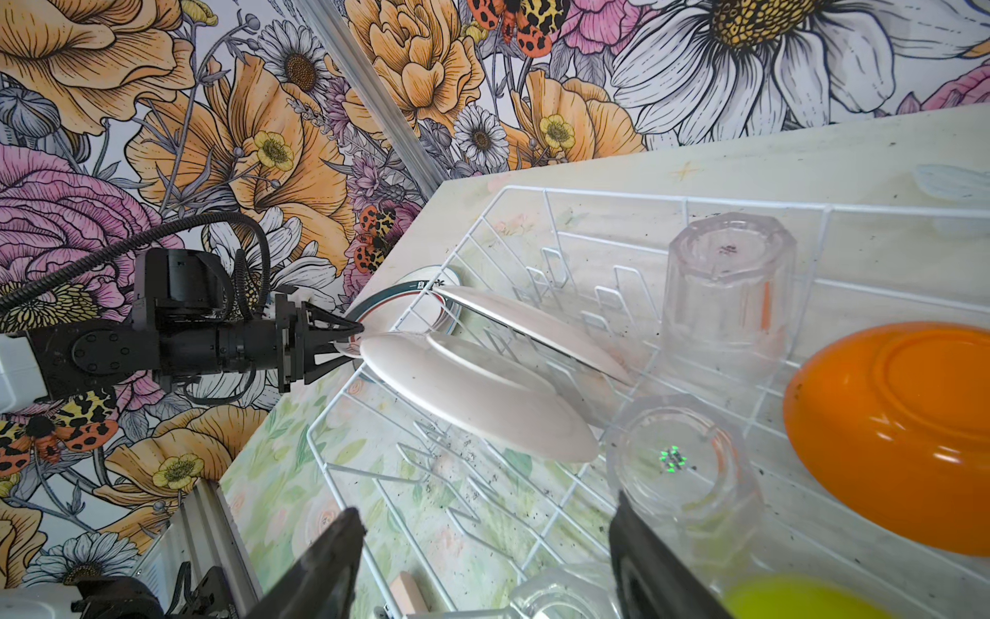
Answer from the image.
> Would the gripper still be short of the rack near column 462, row 506 after advancing 20 cm in the direction it points?
a. Yes
b. No
b
> teleop check: sideways distance from claw to the plate near column 486, row 394?
Right by 0.3 cm.
> Does the TCP fall short of the orange bowl near column 888, row 398 after 4 cm along its heading?
a. No
b. Yes
b
> How far to go forward till I'm level with the plate near column 486, row 394?
a. 19.0 cm
b. 3.5 cm
c. 6.1 cm
d. 10.8 cm
d
> How far is the rack near column 462, row 506 laterally from where the fingertips are?
Left by 1.9 cm.
> Where does the orange bowl near column 888, row 398 sit, left or right, with respect to the gripper?
a. right
b. left
a
